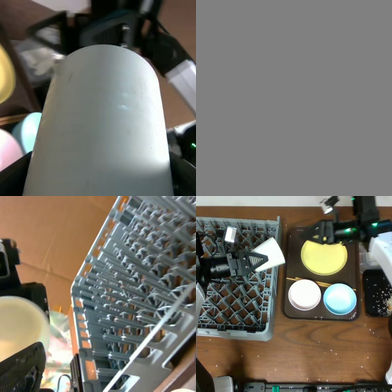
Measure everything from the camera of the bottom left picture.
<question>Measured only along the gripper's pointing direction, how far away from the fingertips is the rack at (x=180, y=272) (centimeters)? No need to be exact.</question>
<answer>About 20 cm.</answer>
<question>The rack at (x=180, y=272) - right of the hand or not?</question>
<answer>Yes.</answer>
